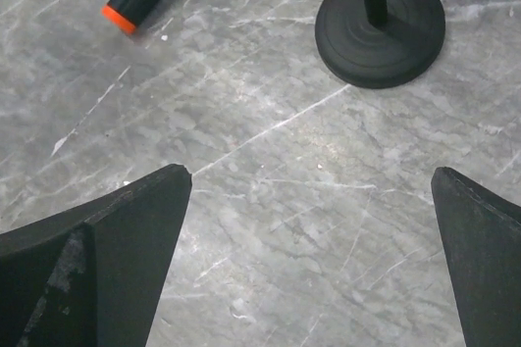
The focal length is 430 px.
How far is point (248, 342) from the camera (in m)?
0.314
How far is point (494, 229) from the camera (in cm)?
9.6
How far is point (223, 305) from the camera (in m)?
0.326
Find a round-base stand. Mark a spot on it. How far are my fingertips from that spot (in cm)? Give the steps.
Where the fingertips would meet: at (307, 177), depth ≈ 14.9 cm
Round-base stand: at (381, 56), depth ≈ 34.5 cm
Forward = object depth − fingertip depth = 34.5 − 14.9 = 19.6 cm
Right of the fingertips ≈ 5.2 cm
Down from the fingertips ≈ -7.3 cm
Total distance = √(forward² + right² + down²) = √(19.6² + 5.2² + (-7.3)²) = 21.6 cm
